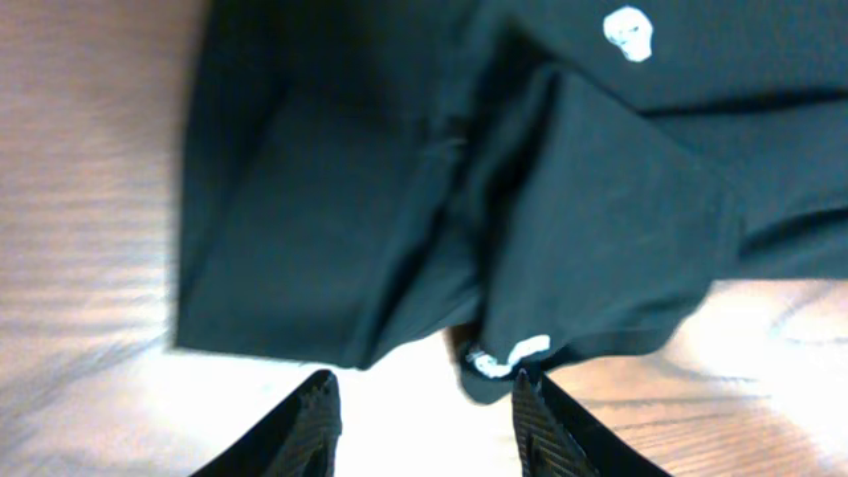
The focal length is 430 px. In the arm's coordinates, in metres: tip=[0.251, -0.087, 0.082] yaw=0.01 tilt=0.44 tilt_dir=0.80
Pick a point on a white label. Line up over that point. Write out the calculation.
White label: at (533, 346)
Going straight down, the gripper lands at: (355, 285)
Gap right in the image ≈ 0.079 m
Gap up in the image ≈ -0.030 m
Image right, in the arm's axes = (cos(yaw), sin(yaw)) = (cos(0.01), sin(0.01)) = (1.000, 0.010)
Image up, in the arm's axes = (-sin(yaw), cos(yaw)) = (-0.010, 1.000)
Move = gap right × image right + gap up × image up = 0.079 × (1.000, 0.010) + (-0.030) × (-0.010, 1.000) = (0.079, -0.029) m
Target = tip + move = (0.251, -0.087) + (0.079, -0.029) = (0.330, -0.116) m
Distance to move = √(0.079² + (-0.029)²) = 0.084 m
Lined up already (within 0.02 m)? 0.084 ≥ 0.02, so no
